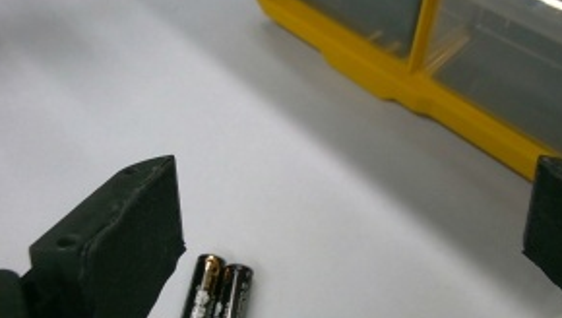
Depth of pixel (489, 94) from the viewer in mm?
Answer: 216 millimetres
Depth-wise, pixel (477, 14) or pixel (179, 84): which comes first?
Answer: Pixel (477, 14)
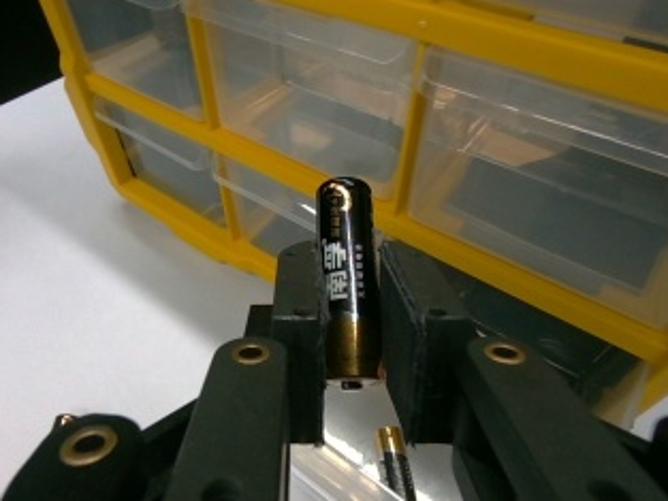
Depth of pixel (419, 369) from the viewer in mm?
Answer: 79 millimetres
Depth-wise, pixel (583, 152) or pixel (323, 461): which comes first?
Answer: Pixel (583, 152)
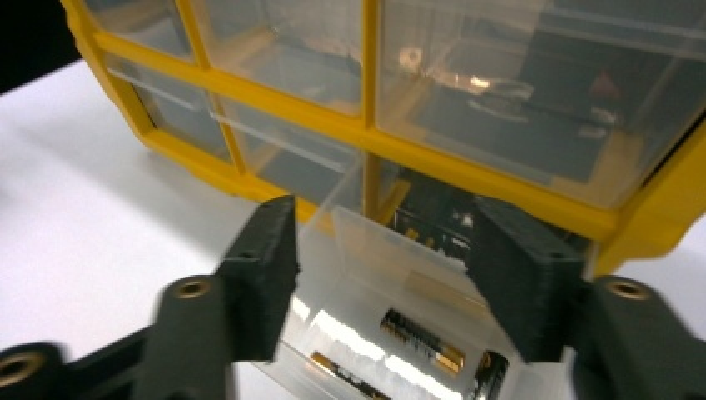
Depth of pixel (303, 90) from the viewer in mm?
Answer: 197 millimetres
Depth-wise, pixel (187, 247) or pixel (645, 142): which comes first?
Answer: Pixel (645, 142)
